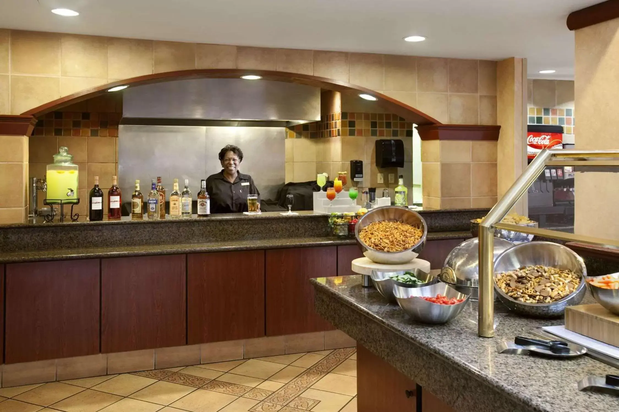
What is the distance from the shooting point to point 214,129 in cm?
709

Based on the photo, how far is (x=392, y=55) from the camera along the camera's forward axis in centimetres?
536

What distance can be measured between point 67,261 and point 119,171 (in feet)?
9.80

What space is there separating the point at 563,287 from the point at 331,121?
18.7ft

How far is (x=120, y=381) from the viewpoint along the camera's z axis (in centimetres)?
411

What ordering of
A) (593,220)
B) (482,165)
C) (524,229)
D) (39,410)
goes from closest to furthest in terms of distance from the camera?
(524,229) → (39,410) → (593,220) → (482,165)

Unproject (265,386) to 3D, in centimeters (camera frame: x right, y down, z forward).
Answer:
(-31, 127, 398)

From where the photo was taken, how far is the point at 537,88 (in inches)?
290

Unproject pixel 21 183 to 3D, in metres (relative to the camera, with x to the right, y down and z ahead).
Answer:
(-2.20, -0.18, 4.32)

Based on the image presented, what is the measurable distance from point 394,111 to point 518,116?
1.23 meters

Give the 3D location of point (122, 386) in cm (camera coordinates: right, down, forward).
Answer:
(-133, 128, 401)

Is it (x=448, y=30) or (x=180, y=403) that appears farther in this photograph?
(x=448, y=30)

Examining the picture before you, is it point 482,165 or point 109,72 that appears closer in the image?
point 109,72

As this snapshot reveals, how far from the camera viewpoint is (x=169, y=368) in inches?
172

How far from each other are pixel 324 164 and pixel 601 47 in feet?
13.9

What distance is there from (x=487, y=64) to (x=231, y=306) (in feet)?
11.6

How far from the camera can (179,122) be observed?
674cm

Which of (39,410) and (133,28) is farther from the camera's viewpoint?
(133,28)

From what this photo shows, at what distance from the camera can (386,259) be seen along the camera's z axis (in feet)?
9.24

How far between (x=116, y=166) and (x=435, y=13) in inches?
181

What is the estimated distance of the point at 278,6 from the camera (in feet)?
12.3

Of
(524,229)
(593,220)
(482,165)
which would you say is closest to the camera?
(524,229)

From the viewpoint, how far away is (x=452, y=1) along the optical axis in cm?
368
